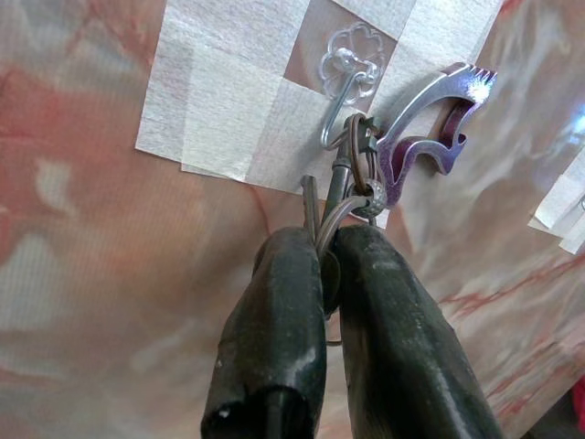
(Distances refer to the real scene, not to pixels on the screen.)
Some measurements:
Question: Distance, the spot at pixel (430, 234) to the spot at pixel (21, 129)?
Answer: 16.4 centimeters

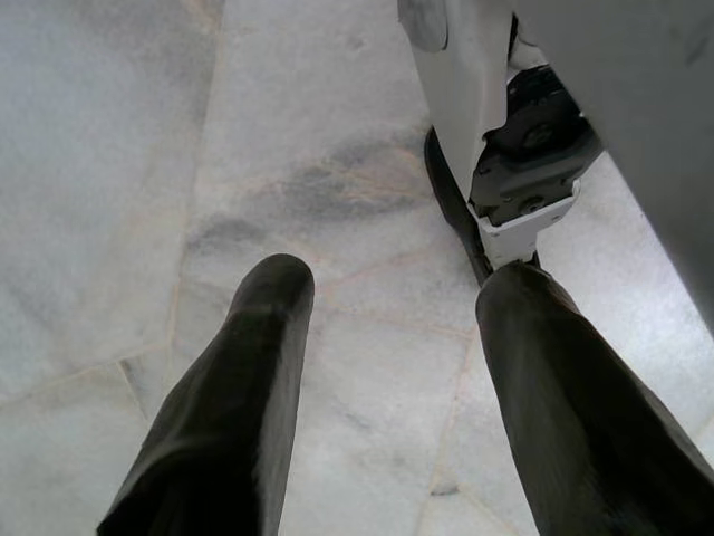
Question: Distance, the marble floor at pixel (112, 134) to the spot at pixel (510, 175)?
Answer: 42.2 centimeters

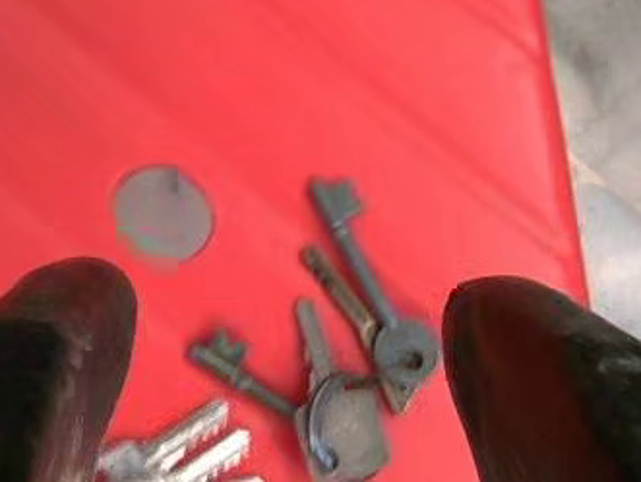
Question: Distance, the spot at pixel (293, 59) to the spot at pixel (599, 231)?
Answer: 54.5 centimeters

